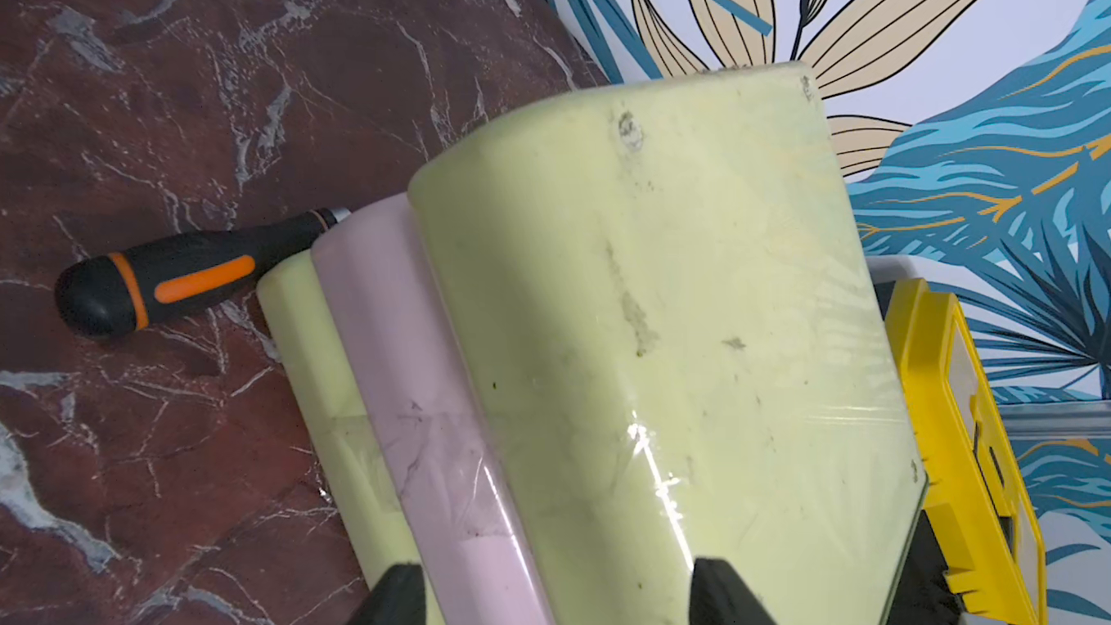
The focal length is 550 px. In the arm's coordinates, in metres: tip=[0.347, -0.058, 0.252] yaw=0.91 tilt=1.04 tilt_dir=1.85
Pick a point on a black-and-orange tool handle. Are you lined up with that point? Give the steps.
Black-and-orange tool handle: at (119, 292)
Where the gripper would land if lowered straight down: (195, 503)
Gap right in the image ≈ -0.048 m
Gap up in the image ≈ 0.079 m
Image right, in the arm's axes = (cos(yaw), sin(yaw)) = (cos(0.91), sin(0.91)) = (0.614, 0.790)
Image up, in the arm's axes = (-sin(yaw), cos(yaw)) = (-0.790, 0.614)
Move = gap right × image right + gap up × image up = -0.048 × (0.614, 0.790) + 0.079 × (-0.790, 0.614) = (-0.092, 0.011) m
Target = tip + move = (0.347, -0.058) + (-0.092, 0.011) = (0.255, -0.047) m
Distance to move = √((-0.092)² + 0.011²) = 0.093 m
Lined up (within 0.02 m)? 0.093 ≥ 0.02, so no
